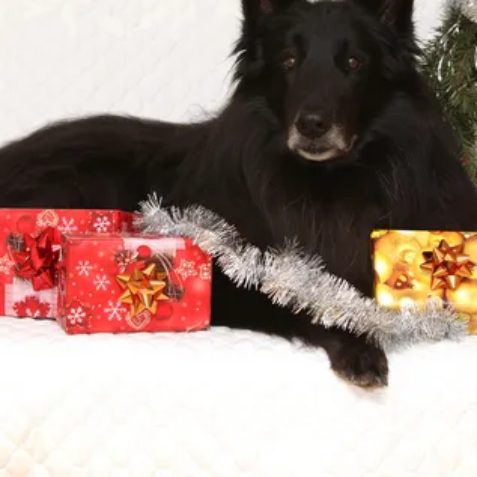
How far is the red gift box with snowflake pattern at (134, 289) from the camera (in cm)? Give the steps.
Edges: (58, 284), (212, 284)
Real size ~ 30.4 cm
Size in the image = 212 - 58 = 154 px
Focal length ~ 950 px
Depth = focal length * real size / size in the image = 950 * 30.4 / 154 = 187.5 cm
